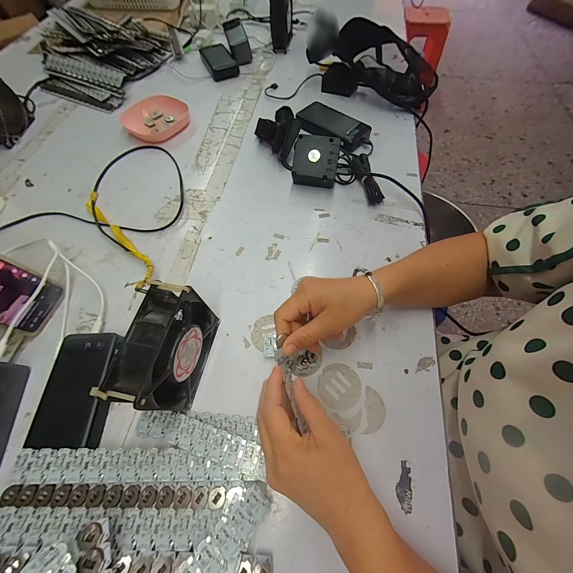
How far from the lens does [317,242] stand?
0.415 metres

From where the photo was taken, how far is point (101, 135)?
566mm

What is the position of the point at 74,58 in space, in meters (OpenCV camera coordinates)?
(-0.583, -0.626, 0.677)

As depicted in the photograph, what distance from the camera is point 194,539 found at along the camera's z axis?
24.1 centimetres

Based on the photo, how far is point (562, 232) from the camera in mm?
228

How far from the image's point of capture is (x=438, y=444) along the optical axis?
0.915ft

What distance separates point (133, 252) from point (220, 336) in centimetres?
21.3

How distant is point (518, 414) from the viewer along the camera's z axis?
8.08 inches

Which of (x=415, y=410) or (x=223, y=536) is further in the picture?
(x=415, y=410)

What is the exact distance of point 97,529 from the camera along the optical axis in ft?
0.729

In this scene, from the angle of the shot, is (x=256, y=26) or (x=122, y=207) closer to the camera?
(x=122, y=207)

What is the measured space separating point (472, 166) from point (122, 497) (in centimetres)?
208.6

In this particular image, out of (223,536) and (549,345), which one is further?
(223,536)

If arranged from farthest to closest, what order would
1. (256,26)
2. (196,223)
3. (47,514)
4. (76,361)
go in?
(256,26) → (196,223) → (76,361) → (47,514)

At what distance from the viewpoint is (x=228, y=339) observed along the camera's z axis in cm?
34.7

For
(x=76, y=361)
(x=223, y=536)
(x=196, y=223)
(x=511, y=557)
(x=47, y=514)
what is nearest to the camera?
(x=511, y=557)

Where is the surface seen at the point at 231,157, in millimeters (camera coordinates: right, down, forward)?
(-116, -275, 524)

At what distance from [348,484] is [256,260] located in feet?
1.004

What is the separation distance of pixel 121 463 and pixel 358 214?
0.475 metres

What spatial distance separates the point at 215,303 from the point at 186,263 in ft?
0.315

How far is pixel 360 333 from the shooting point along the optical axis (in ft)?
1.111

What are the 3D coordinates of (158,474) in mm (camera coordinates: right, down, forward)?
(-138, 204, 267)

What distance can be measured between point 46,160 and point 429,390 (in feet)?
2.774
